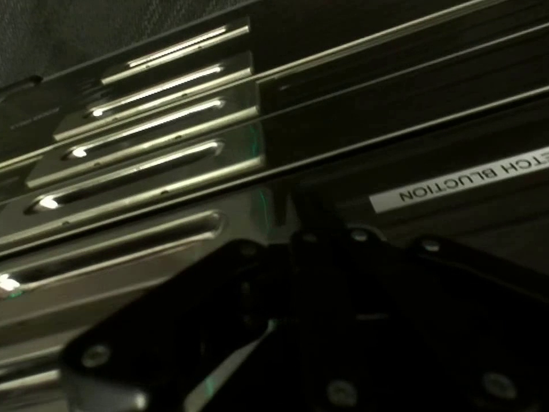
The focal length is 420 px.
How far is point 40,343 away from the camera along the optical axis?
166mm

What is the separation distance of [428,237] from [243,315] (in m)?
0.06

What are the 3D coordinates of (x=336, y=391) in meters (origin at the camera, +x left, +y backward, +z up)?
(-0.010, -0.069, -0.030)

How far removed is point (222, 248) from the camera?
0.12 meters

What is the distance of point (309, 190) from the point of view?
0.622 feet

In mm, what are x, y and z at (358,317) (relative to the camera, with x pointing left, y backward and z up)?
(-18, -94, -25)

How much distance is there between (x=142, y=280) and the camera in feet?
0.58

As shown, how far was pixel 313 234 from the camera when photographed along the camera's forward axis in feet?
0.43

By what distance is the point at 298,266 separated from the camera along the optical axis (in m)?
0.11

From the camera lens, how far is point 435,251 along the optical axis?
0.394 ft

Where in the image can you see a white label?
(479, 177)

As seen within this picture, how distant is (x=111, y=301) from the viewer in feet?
0.57
